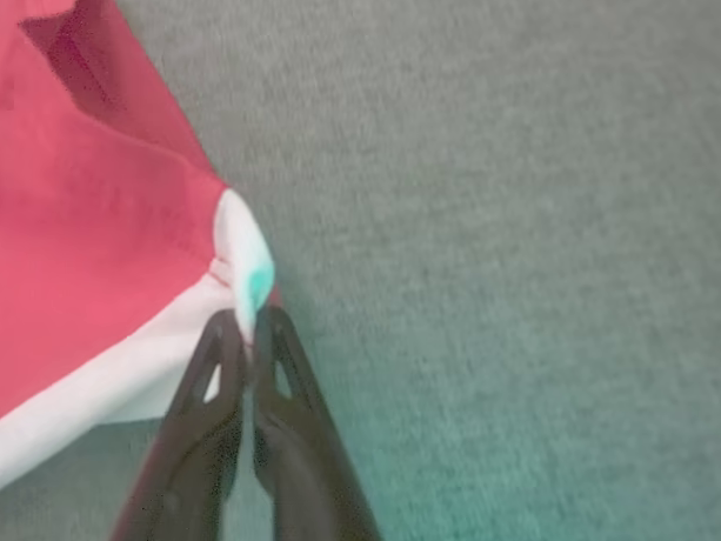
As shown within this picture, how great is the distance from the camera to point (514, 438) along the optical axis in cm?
12.4

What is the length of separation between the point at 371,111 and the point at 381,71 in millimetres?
13

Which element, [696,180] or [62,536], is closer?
[62,536]

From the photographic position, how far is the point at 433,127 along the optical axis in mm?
149

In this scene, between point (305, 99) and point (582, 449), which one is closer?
point (582, 449)

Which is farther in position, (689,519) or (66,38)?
(66,38)

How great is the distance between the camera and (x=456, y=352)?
129mm

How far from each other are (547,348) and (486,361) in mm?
13

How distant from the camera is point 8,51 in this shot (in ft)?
0.415

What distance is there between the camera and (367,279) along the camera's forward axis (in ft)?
0.441

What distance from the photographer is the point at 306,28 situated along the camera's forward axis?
0.161 meters

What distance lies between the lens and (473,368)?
0.128 m

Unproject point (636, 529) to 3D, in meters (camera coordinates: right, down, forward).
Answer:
(0.051, 0.049, 0.120)

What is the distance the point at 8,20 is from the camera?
0.136 metres

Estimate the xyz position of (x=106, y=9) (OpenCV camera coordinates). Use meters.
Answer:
(-0.072, -0.075, 0.156)

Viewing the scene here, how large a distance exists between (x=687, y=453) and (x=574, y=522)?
0.026m

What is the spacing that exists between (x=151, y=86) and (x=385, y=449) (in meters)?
0.110

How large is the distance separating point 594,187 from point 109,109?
11.8cm

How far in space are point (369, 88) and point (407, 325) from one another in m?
0.063

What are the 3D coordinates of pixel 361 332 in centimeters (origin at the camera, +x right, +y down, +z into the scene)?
(0.0, 1.4, 13.0)

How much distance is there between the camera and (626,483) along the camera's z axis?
0.122 meters
